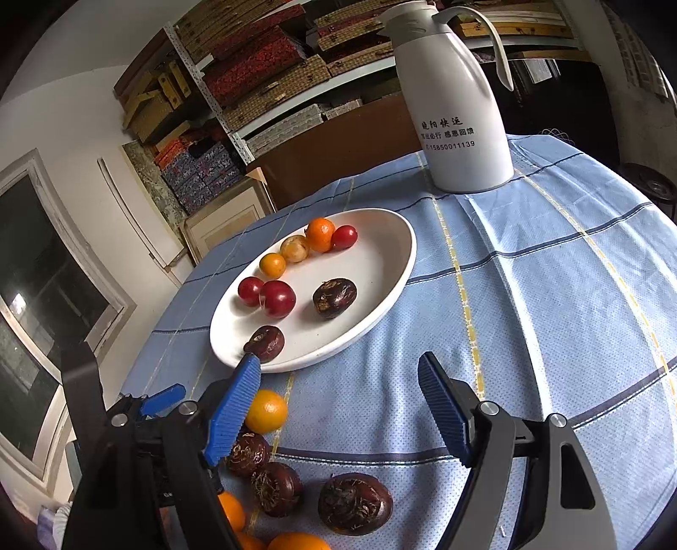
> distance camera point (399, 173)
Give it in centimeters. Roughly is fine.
48 centimeters
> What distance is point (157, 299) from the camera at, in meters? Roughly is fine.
1.18 meters
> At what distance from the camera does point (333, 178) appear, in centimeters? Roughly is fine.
112 centimeters
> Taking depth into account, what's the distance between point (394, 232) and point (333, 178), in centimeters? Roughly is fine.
95 centimeters
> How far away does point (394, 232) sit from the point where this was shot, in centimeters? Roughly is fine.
28 centimeters
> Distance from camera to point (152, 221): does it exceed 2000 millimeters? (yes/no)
no
